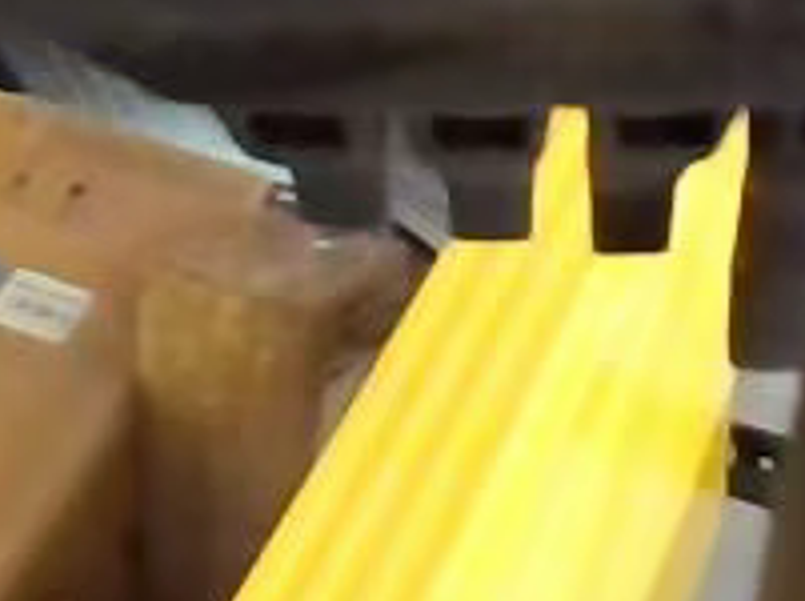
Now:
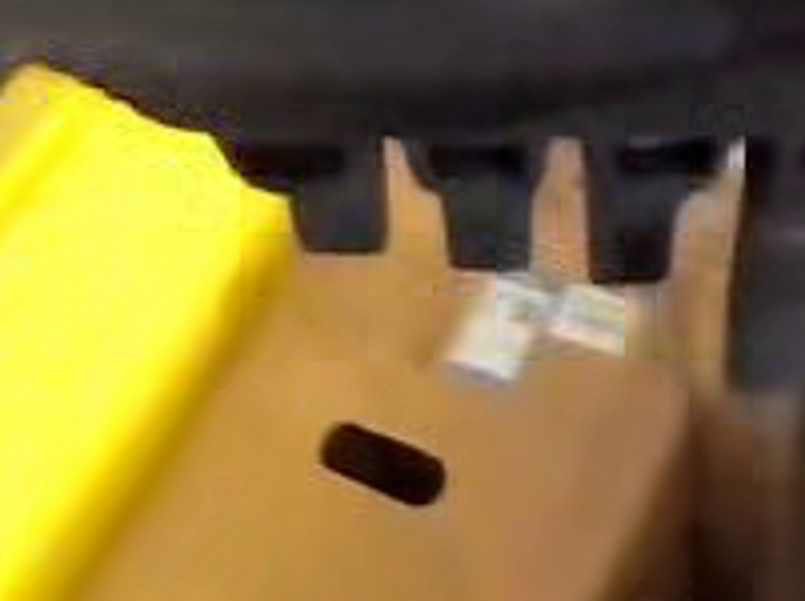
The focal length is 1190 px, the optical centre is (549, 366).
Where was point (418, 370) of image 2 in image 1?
out of view
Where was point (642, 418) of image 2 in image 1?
[75, 411]
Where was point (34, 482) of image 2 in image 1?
out of view
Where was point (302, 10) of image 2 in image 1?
on the gripper
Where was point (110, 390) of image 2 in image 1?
out of view
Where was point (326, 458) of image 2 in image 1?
out of view
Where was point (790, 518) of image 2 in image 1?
on the gripper
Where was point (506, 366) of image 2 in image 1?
out of view
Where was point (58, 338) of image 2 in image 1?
out of view
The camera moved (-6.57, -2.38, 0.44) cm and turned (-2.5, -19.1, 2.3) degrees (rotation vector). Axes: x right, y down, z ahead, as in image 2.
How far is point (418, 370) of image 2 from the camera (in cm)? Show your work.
Same point in image 1: out of view, so can't triangulate
Estimated depth ≈ 59.4 cm
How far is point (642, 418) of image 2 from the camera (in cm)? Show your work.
Same point in image 1: (75, 411)
Lens distortion: small
Corrected for the turn = (75, 411) rotated by (2.5, 19.1, -2.3) degrees = (496, 367)
Shift in x = 496 − 642 = -146 px
Pixels from centre = 496 − 549 = -53 px
Depth = (focal length × move right − pixels from centre × move ahead) ÷ shift = (1190 × (-6.57) − (-53) × 0.44) ÷ (-146) = (-7818.3 − (-23.32)) ÷ (-146) = -7794.98 ÷ (-146) = 53.4 cm
